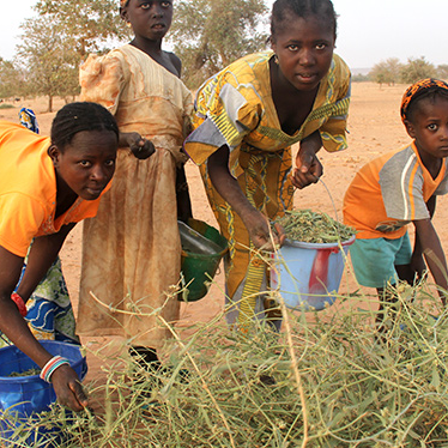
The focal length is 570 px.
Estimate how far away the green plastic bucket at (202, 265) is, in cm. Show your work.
Opposite edges: (194, 218), (196, 301)
Physical size ≈ 38.8 cm
Size in the image = sqrt((196 - 194)^2 + (301 - 218)^2) = 83 px
Depth = focal length * physical size / size in the image = 570 * 38.8 / 83 = 266.5 cm
